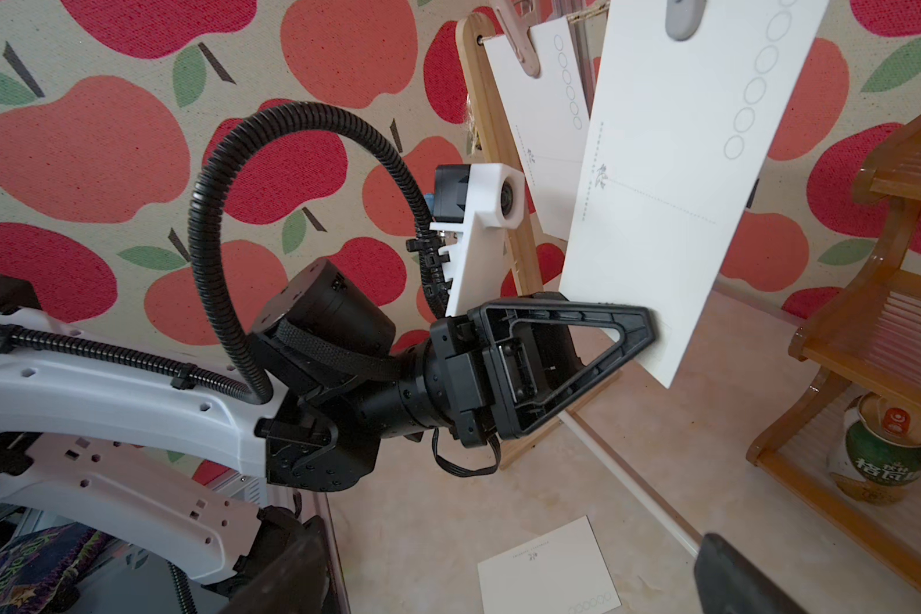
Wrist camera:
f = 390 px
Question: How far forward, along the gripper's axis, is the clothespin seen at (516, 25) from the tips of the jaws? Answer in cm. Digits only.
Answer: 21.8

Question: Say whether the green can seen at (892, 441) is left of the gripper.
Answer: no

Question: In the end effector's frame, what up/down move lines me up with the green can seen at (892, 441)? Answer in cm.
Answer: 13.1 down

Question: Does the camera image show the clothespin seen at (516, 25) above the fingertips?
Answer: yes

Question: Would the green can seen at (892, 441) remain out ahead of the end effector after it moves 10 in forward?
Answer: no

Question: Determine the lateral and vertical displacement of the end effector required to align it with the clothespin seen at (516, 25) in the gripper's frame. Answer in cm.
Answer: 0.4 right / 13.8 up

